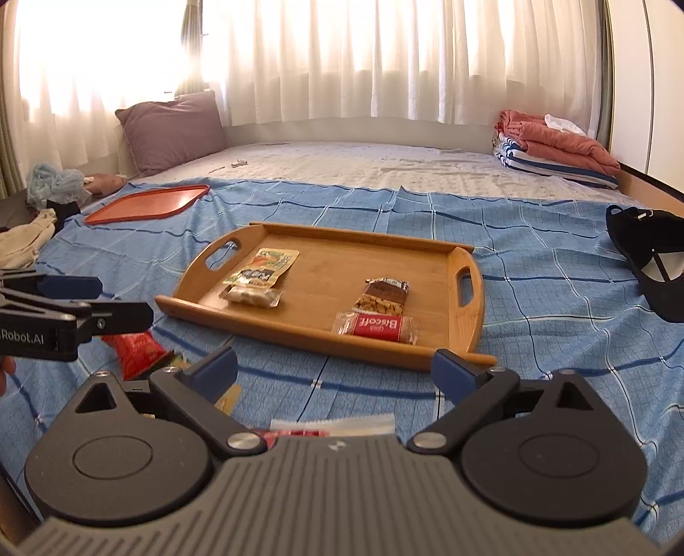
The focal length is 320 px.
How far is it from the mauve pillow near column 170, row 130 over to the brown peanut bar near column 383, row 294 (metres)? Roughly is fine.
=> 1.49 metres
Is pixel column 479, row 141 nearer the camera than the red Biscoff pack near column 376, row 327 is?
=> no
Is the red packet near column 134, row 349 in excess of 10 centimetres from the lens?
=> yes
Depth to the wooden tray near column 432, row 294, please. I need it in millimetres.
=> 378 millimetres
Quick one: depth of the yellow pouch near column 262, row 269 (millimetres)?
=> 411 millimetres
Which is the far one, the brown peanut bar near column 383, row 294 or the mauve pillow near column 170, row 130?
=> the mauve pillow
